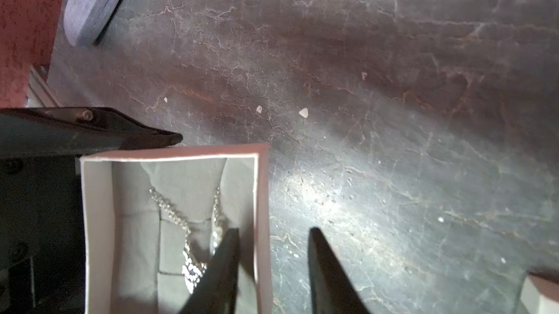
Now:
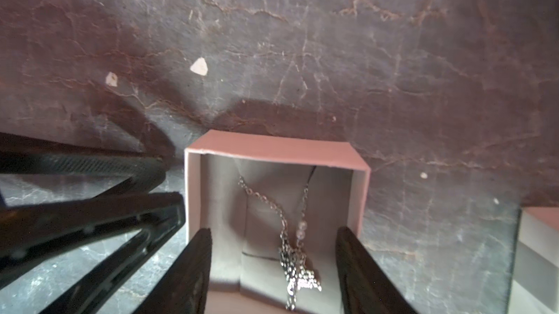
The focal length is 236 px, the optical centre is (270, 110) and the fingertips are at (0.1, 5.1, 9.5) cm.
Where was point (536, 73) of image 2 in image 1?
[551, 171]
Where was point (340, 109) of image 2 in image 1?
[384, 157]
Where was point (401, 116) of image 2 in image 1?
[428, 173]
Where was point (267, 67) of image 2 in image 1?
[342, 121]
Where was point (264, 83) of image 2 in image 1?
[338, 129]
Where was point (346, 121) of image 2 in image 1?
[387, 165]
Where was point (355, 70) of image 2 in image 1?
[398, 135]
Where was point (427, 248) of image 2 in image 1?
[436, 274]
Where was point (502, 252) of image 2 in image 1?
[505, 304]
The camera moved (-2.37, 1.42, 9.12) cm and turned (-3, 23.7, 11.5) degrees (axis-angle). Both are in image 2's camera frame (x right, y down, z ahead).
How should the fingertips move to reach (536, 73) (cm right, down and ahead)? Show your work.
In image 1: (551, 171)
Lens distortion: small
With the camera's turn undone = (551, 171) rotated by (3, -23.7, -11.5) degrees = (389, 110)
Shift in x = 389 - 536 = -147 px
Pixels from centre = 389 - 270 = 119 px
Depth = (focal length × move right - pixels from centre × move ahead) / shift = (236 × (-2.37) - 119 × 9.12) / (-147) = (-559.32 - 1085.28) / (-147) = -1644.6 / (-147) = 11.2 cm
Right of the camera ≈ 12.7 cm
Down from the camera ≈ -1.6 cm
From the fingertips = (right, down, depth) - fingertips = (12.7, -1.6, 11.2) - (0.1, 5.1, 9.5) = (12.6, -6.7, 1.7) cm
Between the fingers? no
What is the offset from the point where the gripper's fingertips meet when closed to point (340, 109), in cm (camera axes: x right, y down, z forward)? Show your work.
In image 1: (384, 157)
Lens distortion: small
With the camera's turn undone = (384, 157) rotated by (3, -23.7, -11.5) degrees = (284, 128)
Shift in x = 284 - 340 = -56 px
Pixels from centre = 284 - 270 = 14 px
Depth = (focal length × move right - pixels from centre × move ahead) / shift = (236 × (-2.37) - 14 × 9.12) / (-56) = (-559.32 - 127.68) / (-56) = -687 / (-56) = 12.3 cm
Right of the camera = (x - centre x) × depth / focal length = (340 - 270) × 12.3 / 236 = 3.6 cm
Down from the camera = (y - centre y) × depth / focal length = (109 - 110) × 12.3 / 236 = -0.1 cm
From the fingertips = (right, down, depth) - fingertips = (3.6, -0.1, 12.3) - (0.1, 5.1, 9.5) = (3.5, -5.2, 2.8) cm
Between the fingers? no
